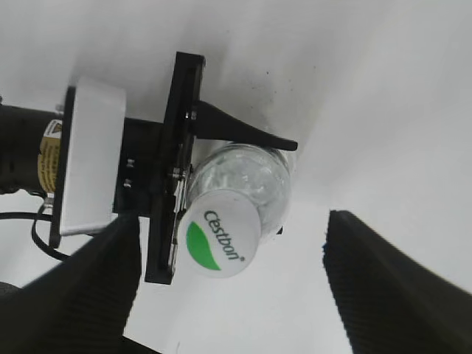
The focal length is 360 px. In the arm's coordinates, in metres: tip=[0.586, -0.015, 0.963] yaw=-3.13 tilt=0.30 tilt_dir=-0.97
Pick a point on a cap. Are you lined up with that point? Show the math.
Cap: at (218, 233)
Where the gripper would land: (239, 224)
Error right in the picture ≈ -0.008 m
Error up in the picture ≈ -0.004 m
Picture right, in the arm's axes = (cos(yaw), sin(yaw)) = (cos(-3.13), sin(-3.13)) = (-1.000, -0.012)
Picture up, in the arm's axes = (-sin(yaw), cos(yaw)) = (0.012, -1.000)
Move = error right × picture right + error up × picture up = -0.008 × (-1.000, -0.012) + (-0.004) × (0.012, -1.000) = (0.008, 0.004) m
New position = tip + move = (0.586, -0.015) + (0.008, 0.004) = (0.594, -0.011) m
Length of the move = √(0.008² + 0.004²) = 0.009 m
Lined up (within 0.02 m)? 0.009 < 0.02, so yes
